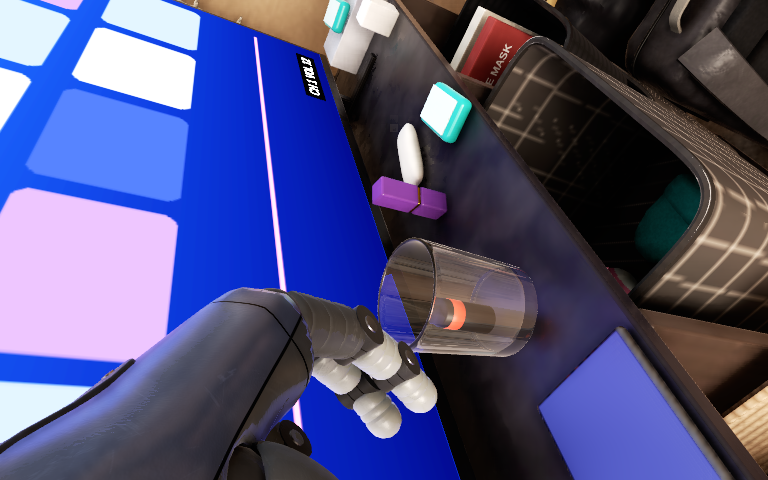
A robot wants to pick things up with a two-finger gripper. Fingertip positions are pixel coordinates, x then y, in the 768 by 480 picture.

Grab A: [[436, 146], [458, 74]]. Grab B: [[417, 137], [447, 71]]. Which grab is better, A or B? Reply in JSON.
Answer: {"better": "A", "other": "slips"}

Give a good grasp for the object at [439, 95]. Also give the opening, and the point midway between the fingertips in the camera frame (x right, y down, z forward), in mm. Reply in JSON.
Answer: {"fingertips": [[436, 142], [463, 82]], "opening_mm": 66, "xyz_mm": [67, -129, 535]}

